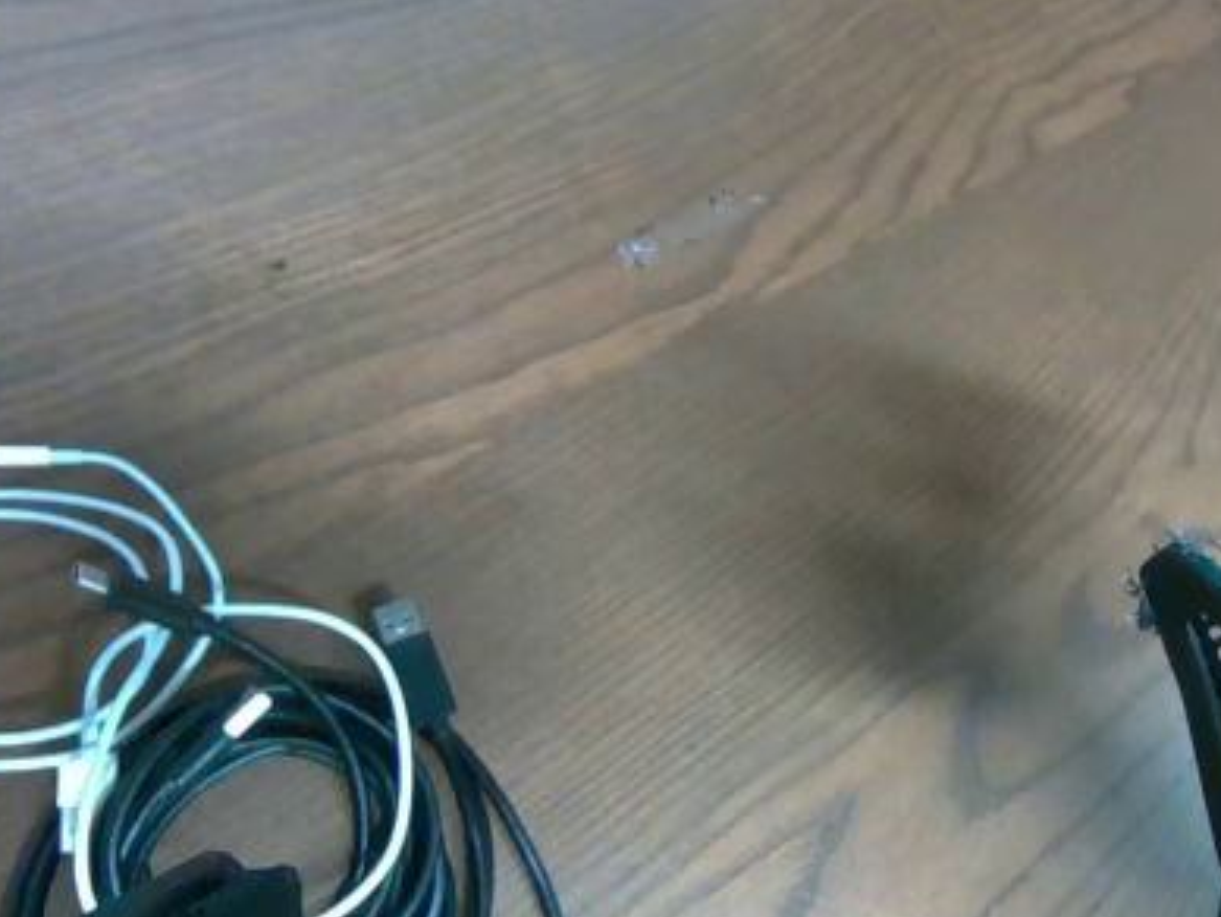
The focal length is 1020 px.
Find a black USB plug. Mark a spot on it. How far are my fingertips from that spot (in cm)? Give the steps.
Where the fingertips would meet: pixel (756, 915), depth ≈ 9.5 cm
Black USB plug: pixel (400, 626), depth ≈ 31.3 cm
Ahead = object depth − fingertip depth = 31.3 − 9.5 = 21.8 cm
Right of the fingertips ≈ -11.2 cm
Down from the fingertips ≈ -1.2 cm
Straight-line distance = √(ahead² + right² + down²) = √(21.8² + (-11.2)² + (-1.2)²) = 24.5 cm
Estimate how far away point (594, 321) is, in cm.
40.6
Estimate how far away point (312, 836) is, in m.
0.30
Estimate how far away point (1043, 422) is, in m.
0.48
